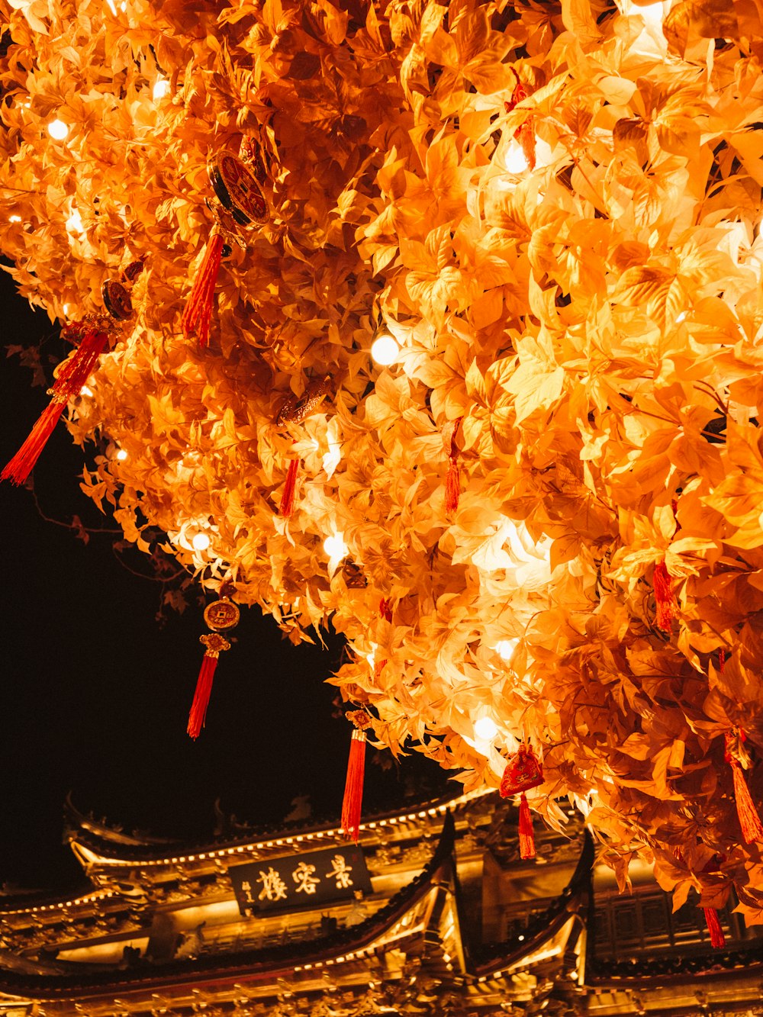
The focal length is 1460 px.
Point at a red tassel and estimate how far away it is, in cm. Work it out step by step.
Position in the image: (355, 777)
Edge pixels: (348, 839), (360, 710)
Size in the image = sqrt((360 - 348)**2 + (839 - 710)**2) = 130 px
True size ~ 26.8 cm
Distance = focal length * true size / size in the image = 1460 * 26.8 / 130 = 301.0 cm
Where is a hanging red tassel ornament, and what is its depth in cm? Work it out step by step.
Position in the image: (227, 226)
Edge pixels: (198, 342), (241, 162)
Size in the image = sqrt((241 - 198)**2 + (342 - 162)**2) = 185 px
True size ~ 32.4 cm
Distance = focal length * true size / size in the image = 1460 * 32.4 / 185 = 255.7 cm
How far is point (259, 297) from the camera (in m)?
2.67
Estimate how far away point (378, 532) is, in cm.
253.7
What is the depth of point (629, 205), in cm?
206.9
